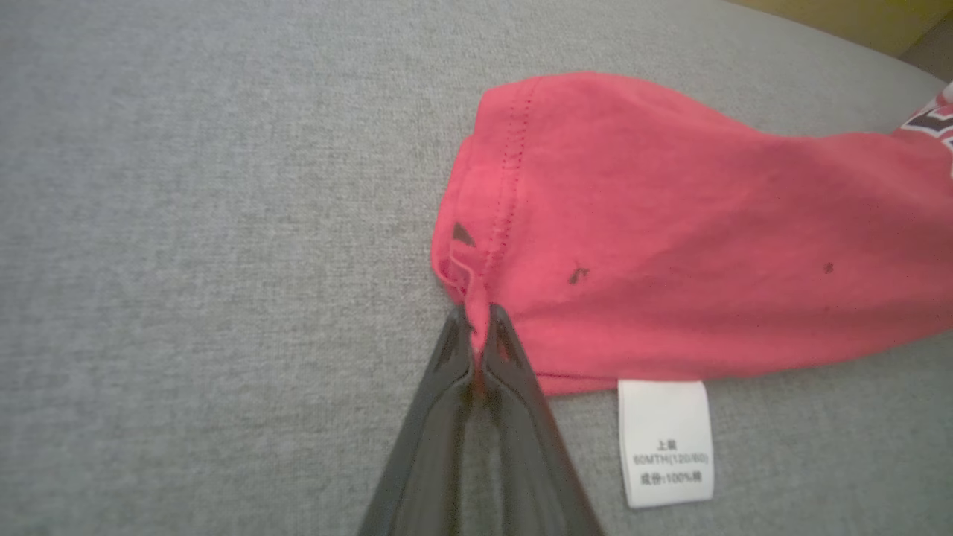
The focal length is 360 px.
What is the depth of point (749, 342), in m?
0.108
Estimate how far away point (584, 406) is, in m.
0.100
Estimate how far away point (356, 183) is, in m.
0.114
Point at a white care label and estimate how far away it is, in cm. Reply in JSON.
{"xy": [663, 406], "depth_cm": 10.3}
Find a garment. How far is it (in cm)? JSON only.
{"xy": [696, 248], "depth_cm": 10.0}
